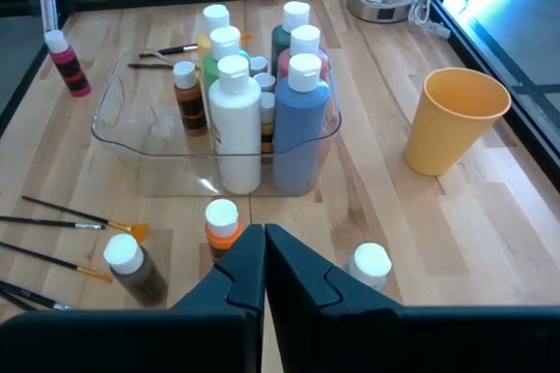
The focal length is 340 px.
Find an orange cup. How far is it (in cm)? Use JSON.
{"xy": [466, 98], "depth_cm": 37.3}
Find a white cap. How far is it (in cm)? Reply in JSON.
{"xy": [122, 253], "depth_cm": 26.1}
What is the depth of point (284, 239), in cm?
9.1
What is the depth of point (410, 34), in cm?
59.4
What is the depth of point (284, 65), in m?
0.330
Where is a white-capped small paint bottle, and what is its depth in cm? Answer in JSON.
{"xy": [367, 265], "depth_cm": 24.3}
